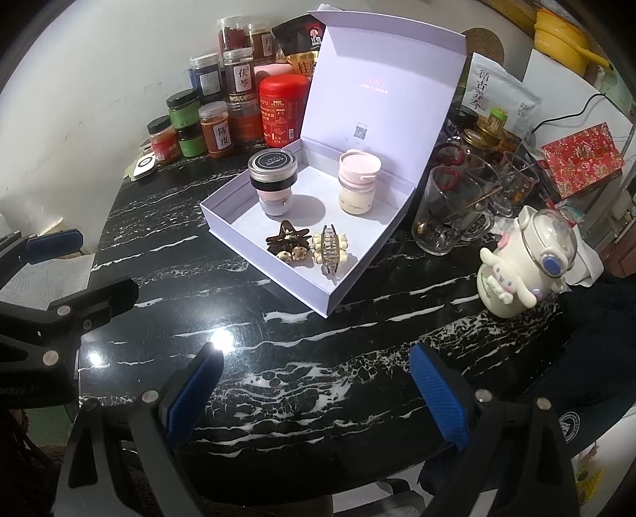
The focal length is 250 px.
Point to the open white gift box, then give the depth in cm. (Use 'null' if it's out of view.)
x=223, y=227, 30.9 centimeters
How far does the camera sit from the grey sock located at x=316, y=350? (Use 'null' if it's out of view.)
null
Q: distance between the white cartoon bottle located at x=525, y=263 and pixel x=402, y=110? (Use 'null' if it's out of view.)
Roughly 26.1 centimeters.
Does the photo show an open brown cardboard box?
No.
